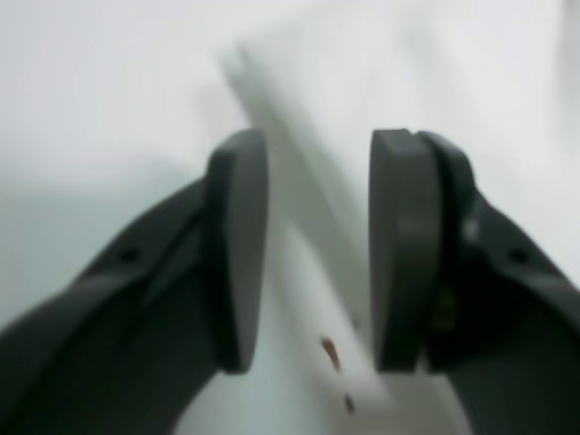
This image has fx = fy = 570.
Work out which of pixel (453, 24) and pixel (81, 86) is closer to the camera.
Pixel (453, 24).
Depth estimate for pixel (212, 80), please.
0.184 m.
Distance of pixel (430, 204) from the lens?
0.089 m.
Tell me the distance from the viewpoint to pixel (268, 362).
0.168 m.
